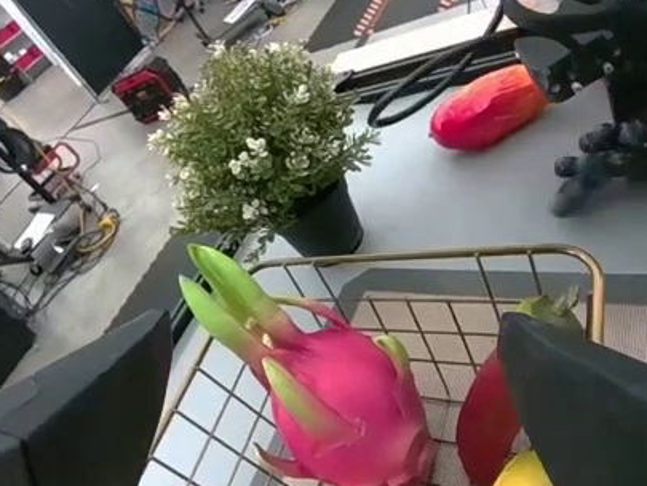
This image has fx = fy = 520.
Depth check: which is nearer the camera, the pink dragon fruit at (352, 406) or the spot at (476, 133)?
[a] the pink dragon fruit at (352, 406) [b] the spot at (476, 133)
[a]

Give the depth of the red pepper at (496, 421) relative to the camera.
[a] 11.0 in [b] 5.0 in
[a]

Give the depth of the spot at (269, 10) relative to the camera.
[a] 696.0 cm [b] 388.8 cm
[b]

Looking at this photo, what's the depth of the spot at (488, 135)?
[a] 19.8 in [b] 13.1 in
[a]

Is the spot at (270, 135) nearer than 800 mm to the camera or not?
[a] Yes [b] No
[a]

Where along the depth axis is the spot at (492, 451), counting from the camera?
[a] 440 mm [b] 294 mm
[b]

